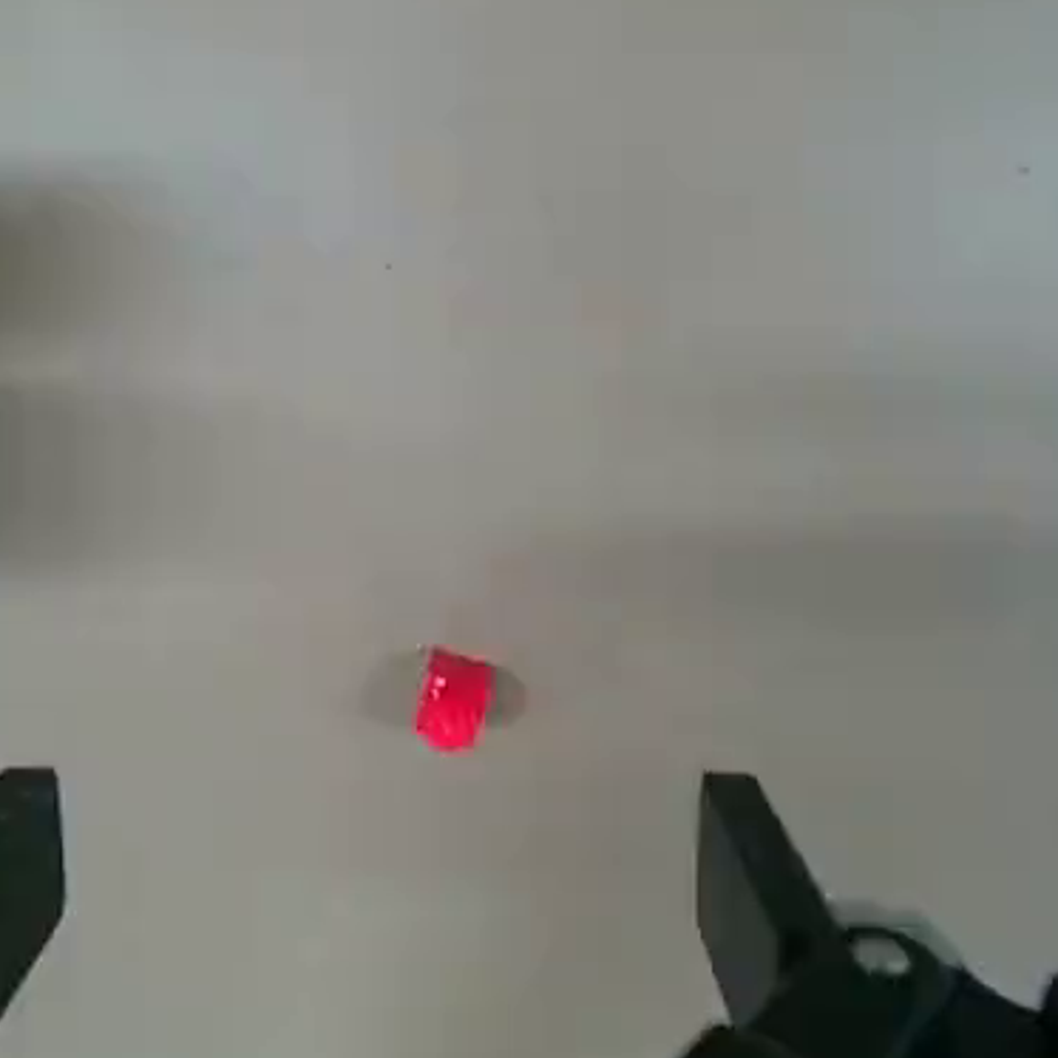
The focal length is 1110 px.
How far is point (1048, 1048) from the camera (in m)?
0.091
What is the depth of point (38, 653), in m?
0.566
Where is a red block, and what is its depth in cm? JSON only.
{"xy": [460, 685], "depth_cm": 55.1}
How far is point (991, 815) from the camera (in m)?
0.554
